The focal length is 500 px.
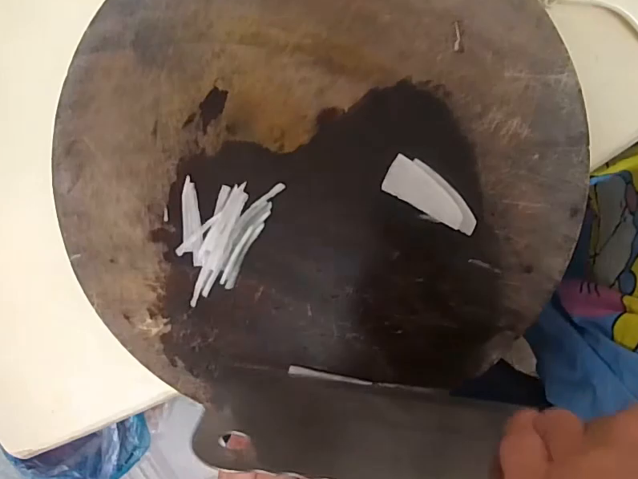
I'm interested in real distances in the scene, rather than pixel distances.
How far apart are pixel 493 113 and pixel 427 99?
36 millimetres

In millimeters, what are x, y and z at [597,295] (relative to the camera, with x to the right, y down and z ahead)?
(222, 47, 347)

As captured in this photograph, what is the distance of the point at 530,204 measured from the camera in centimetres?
23.9

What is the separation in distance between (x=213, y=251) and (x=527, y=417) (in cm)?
17.5

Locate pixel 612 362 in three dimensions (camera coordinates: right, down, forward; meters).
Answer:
(0.219, 0.094, 0.313)

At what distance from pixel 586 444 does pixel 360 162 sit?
171 mm

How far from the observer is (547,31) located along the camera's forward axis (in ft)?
0.764

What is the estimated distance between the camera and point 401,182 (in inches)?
9.59

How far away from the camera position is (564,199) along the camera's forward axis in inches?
9.30

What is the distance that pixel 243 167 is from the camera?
0.839 ft

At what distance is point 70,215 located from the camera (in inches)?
10.56

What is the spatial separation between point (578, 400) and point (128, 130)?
37.9 centimetres

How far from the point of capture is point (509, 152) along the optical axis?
0.786 ft

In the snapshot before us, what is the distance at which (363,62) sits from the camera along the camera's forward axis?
24.8cm

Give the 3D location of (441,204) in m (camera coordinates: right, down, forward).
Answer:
(0.061, -0.017, 0.241)

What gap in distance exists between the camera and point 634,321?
11.76 inches

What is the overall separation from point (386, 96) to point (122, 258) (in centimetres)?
17.1
